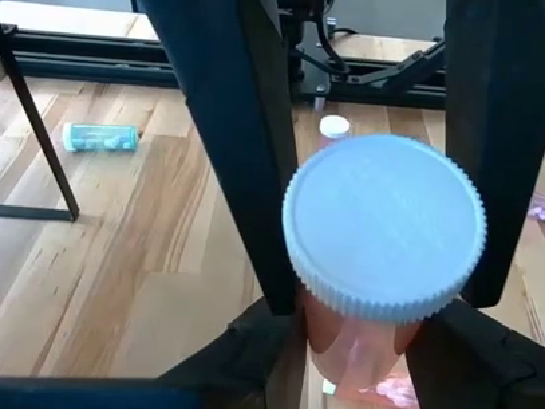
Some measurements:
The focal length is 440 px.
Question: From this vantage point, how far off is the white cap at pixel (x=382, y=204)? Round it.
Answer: 6 cm

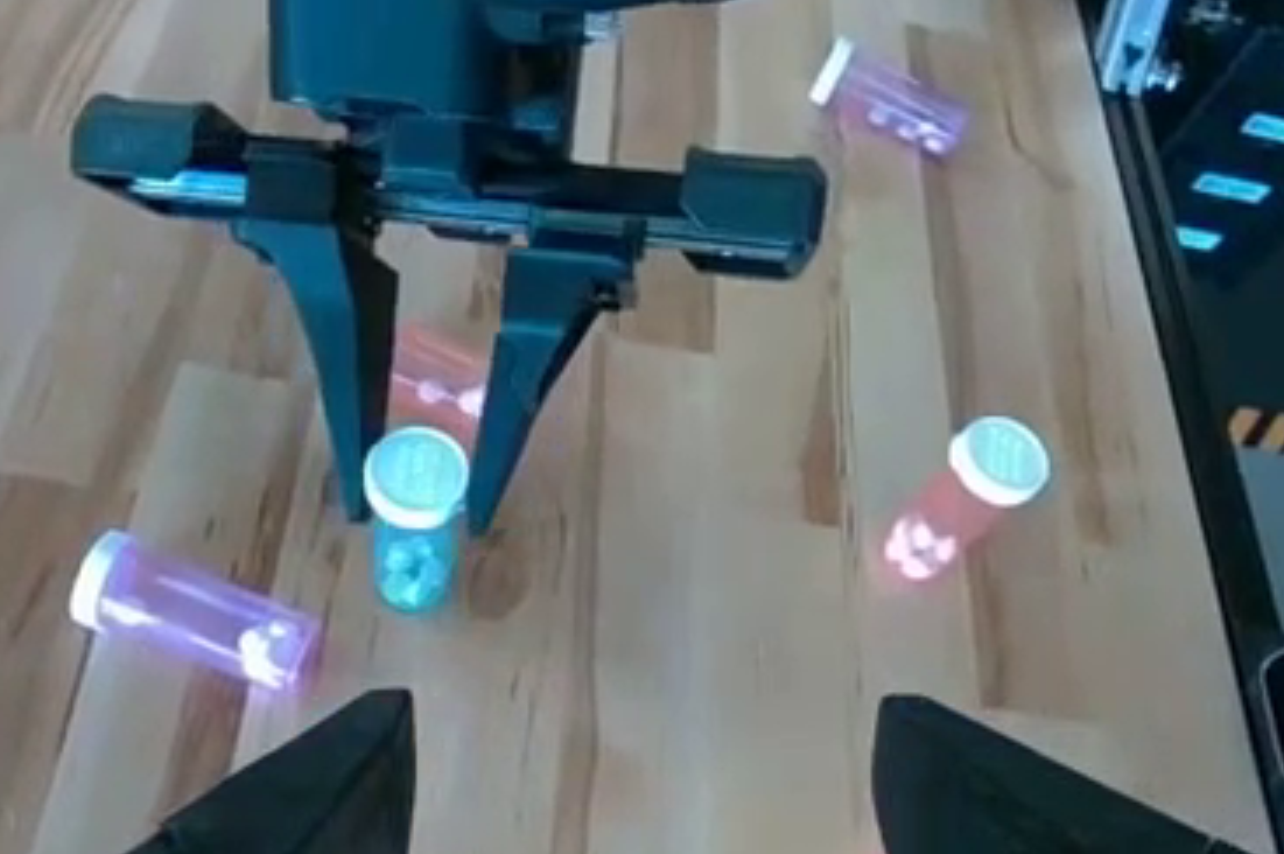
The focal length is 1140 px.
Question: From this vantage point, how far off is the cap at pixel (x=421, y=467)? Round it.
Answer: 29 cm

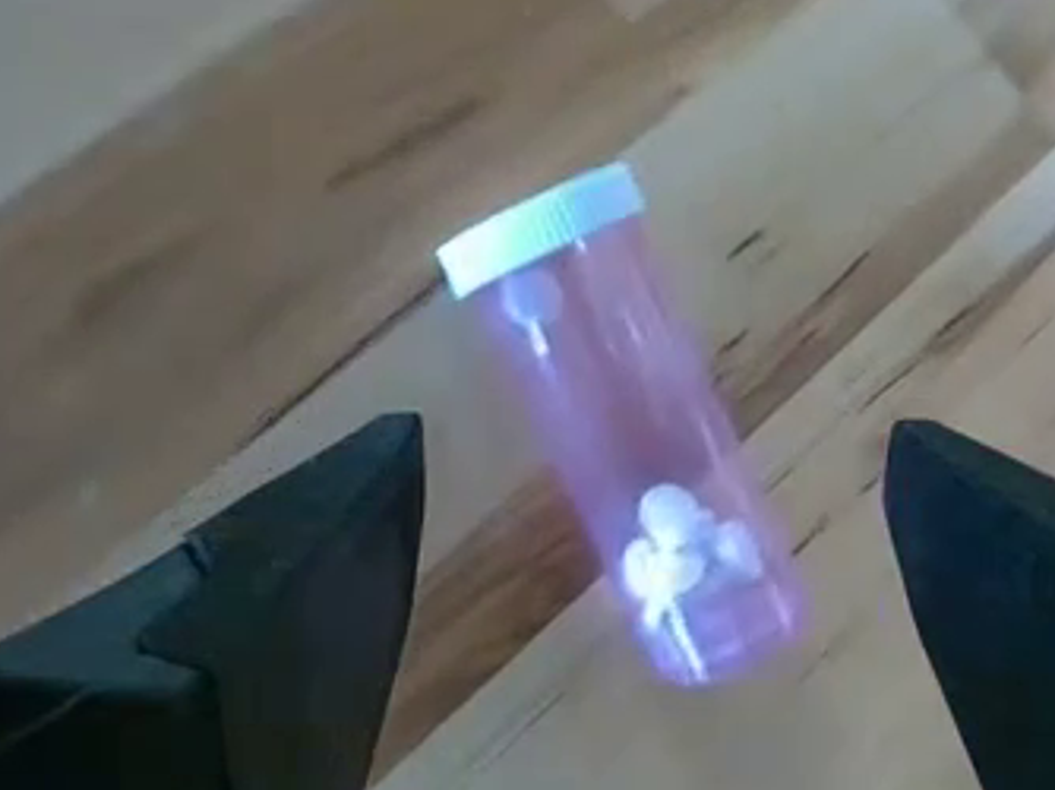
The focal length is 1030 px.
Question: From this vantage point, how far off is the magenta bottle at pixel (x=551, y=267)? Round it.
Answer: 13 cm

